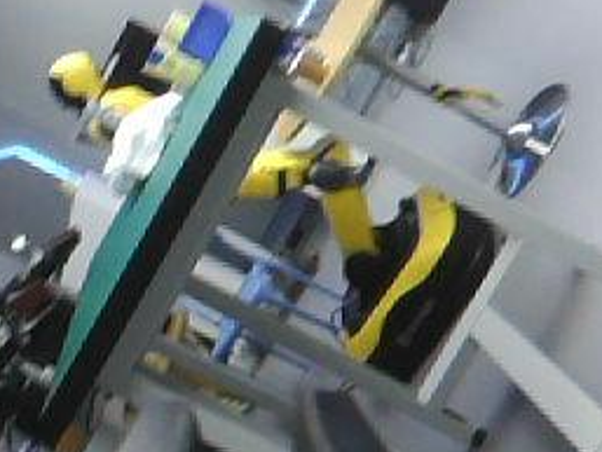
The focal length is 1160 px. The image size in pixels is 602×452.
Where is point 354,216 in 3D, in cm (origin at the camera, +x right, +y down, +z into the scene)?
(15.7, -2.8, 341.3)

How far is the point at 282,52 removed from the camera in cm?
171.4

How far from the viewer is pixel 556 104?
3.380m

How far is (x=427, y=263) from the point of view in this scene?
10.689 feet

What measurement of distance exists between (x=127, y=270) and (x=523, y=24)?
267.9cm

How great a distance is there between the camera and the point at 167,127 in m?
2.232

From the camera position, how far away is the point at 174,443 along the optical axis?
0.104 metres

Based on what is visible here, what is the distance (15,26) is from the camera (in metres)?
5.107

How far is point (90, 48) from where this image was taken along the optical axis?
201.99 inches

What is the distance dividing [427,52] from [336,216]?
1845 millimetres

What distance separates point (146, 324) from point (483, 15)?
3144 mm

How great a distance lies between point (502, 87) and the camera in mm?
3961

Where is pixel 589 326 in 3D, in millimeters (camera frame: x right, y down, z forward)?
(628, 219, 2598)

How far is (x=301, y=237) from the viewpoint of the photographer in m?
5.291

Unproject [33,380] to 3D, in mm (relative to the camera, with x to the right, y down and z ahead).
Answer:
(-454, 263, 1960)
